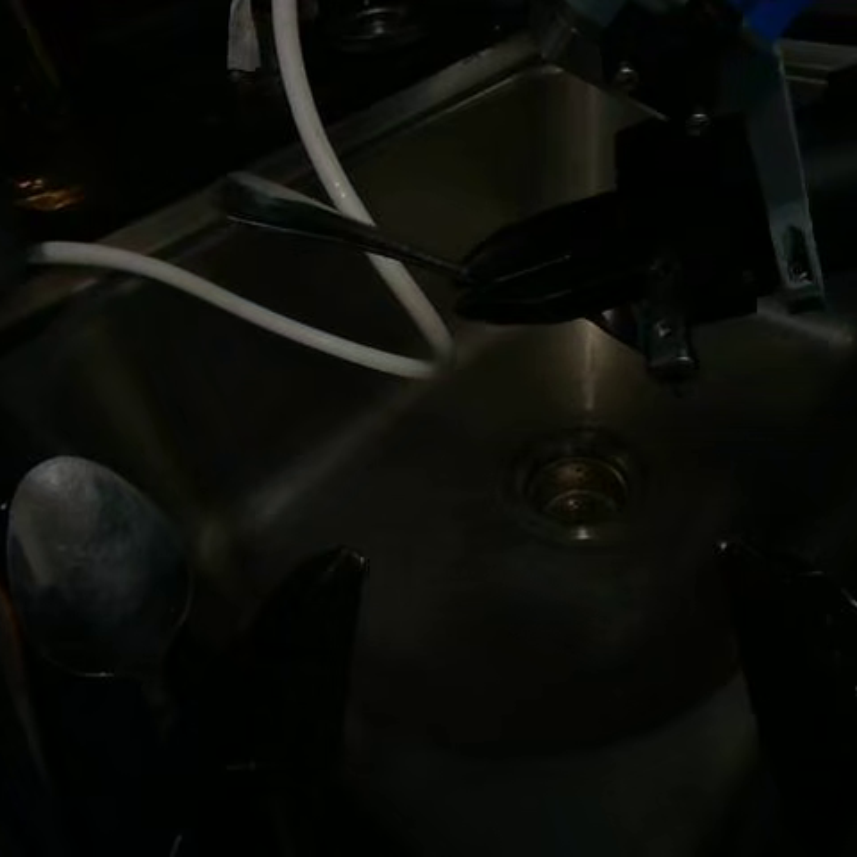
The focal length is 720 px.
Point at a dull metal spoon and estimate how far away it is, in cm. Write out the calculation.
Location: (91, 554)
Opposite edges: (84, 676), (111, 472)
Size in the image = √((111 - 84)² + (676 - 472)²) = 206 px
True size ≈ 5.4 cm
Depth = focal length × true size / size in the image = 720 × 5.4 / 206 = 18.9 cm
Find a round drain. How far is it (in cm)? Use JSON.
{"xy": [577, 484], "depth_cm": 51.1}
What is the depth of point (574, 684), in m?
0.404
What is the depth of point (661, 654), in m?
0.414
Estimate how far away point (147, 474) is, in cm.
38.8
